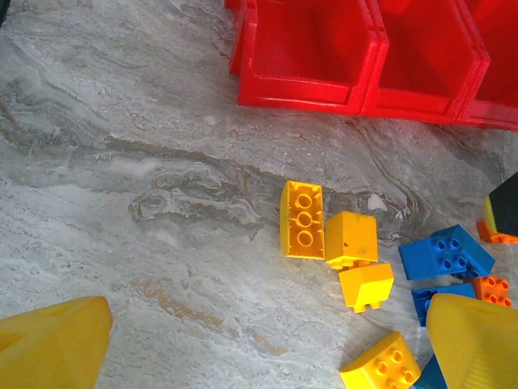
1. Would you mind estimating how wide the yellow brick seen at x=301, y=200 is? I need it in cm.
3.5 centimetres
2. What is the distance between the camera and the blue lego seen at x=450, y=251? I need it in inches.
10.8 inches
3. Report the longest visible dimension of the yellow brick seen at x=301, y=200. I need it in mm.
64 millimetres
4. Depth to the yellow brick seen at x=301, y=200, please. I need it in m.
0.272 metres
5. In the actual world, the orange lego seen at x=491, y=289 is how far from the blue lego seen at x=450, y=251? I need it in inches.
2.6 inches
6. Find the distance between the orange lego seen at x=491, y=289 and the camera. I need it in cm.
29.2 centimetres
